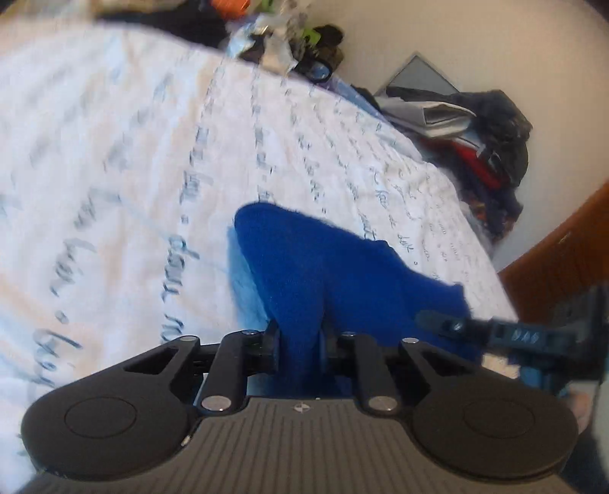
(1) Camera distance of the script-printed white bedsheet at <114, 152>? A rough figure will do. Say it as you would aloud. Answer "n/a" if you can't see it.
Solution: Eighteen centimetres.
